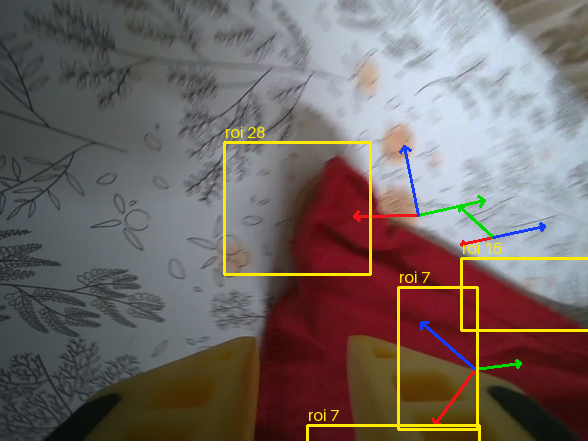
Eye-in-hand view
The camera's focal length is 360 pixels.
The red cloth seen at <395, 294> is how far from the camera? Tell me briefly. About 18.0 centimeters from the camera.
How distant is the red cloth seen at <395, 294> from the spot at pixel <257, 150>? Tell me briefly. About 9.8 centimeters apart.
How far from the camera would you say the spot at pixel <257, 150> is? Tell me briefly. Roughly 15.2 centimeters.
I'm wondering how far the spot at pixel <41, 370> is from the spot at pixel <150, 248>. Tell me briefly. ~5.4 centimeters
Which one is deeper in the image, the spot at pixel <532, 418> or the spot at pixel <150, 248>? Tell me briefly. The spot at pixel <150, 248> sits farther back.
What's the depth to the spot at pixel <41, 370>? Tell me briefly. 12.2 centimeters, roughly.
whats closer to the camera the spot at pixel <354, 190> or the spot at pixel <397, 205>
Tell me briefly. Looks like the spot at pixel <354, 190>.
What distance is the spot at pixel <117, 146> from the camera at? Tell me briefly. I'd say 12.7 centimeters.
